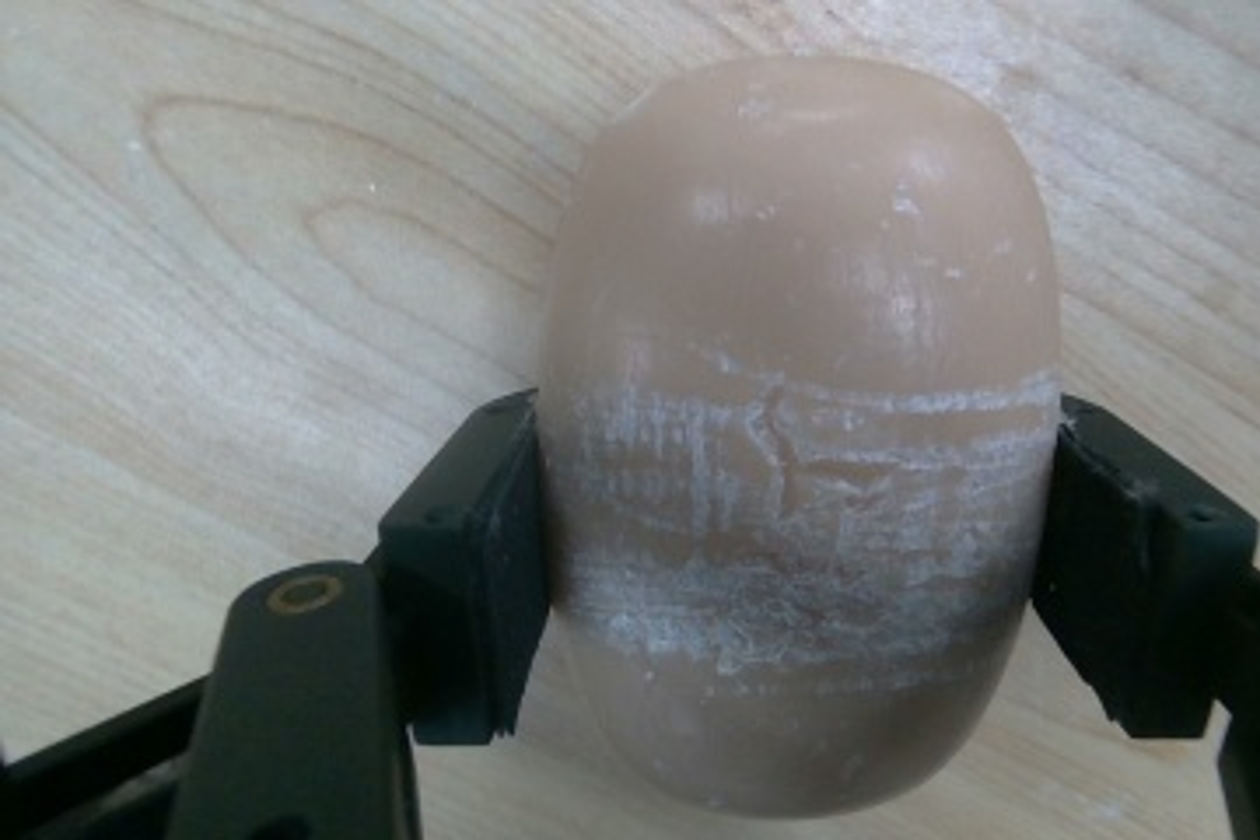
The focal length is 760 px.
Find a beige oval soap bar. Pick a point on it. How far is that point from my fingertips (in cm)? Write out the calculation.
Where the fingertips would meet: at (800, 478), depth ≈ 11.2 cm
Beige oval soap bar: at (796, 411), depth ≈ 7.0 cm
Forward = object depth - fingertip depth = 7.0 - 11.2 = -4.2 cm
Right of the fingertips ≈ -0.4 cm
Down from the fingertips ≈ -0.9 cm
Straight-line distance = √(forward² + right² + down²) = √((-4.2)² + (-0.4)² + (-0.9)²) = 4.3 cm
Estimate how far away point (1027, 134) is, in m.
0.10
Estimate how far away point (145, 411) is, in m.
0.10
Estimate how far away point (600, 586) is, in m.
0.08
